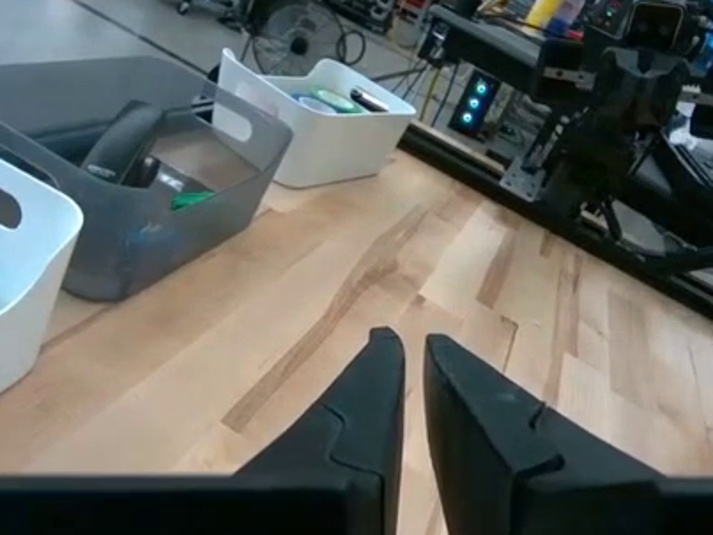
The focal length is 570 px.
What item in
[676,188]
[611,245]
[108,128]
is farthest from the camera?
[676,188]

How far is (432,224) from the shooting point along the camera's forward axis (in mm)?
619

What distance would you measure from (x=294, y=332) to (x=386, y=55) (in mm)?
3602

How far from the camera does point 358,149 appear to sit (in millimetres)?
616

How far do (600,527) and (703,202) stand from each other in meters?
1.15

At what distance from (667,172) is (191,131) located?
0.94 m

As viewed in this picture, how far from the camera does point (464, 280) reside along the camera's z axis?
53.9 cm

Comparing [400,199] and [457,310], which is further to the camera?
[400,199]

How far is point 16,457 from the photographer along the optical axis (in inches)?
9.59

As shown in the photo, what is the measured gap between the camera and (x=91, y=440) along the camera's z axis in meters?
0.26

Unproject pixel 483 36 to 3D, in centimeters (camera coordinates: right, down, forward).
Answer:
(29.6, -53.6, 131.5)

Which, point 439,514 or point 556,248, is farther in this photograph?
point 556,248

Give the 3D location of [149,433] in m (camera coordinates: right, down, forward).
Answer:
(-0.100, 0.080, 0.277)

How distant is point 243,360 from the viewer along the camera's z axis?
34.0cm

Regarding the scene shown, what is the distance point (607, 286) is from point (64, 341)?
59.2cm

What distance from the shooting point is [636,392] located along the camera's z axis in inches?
19.42

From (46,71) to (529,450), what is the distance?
41.5 cm

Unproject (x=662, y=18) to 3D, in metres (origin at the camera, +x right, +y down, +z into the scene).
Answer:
(0.282, -0.229, 0.517)

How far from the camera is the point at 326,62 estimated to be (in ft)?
2.55

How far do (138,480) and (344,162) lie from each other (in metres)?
0.59

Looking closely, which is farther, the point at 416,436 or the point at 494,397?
the point at 416,436

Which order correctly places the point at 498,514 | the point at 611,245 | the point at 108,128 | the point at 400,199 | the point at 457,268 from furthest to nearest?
1. the point at 611,245
2. the point at 400,199
3. the point at 457,268
4. the point at 108,128
5. the point at 498,514

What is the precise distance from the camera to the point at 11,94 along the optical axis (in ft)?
1.17
